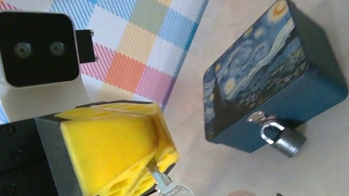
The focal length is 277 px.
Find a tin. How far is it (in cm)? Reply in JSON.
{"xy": [265, 74], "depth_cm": 31.1}
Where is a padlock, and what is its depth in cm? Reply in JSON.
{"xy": [285, 140], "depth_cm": 32.1}
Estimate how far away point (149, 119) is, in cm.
11.3
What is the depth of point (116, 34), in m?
0.731
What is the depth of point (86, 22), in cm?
69.4
